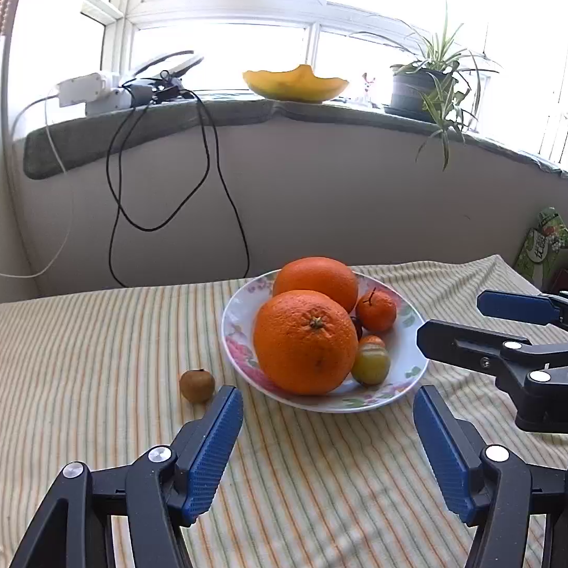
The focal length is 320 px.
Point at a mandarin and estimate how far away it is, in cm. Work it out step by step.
Location: (377, 309)
Edges: (356, 304), (396, 317)
Size in the image = √((396 - 356)² + (317 - 304)²) = 42 px
Actual size ≈ 3.7 cm
Depth = focal length · actual size / size in the image = 320 · 3.7 / 42 = 28.2 cm
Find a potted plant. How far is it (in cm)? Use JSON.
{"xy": [431, 84], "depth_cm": 42.3}
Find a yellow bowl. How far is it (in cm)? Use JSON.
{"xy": [296, 84], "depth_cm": 39.4}
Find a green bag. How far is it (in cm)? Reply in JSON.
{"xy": [545, 243], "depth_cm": 70.4}
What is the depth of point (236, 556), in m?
0.138
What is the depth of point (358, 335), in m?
0.283
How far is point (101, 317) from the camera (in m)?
0.270
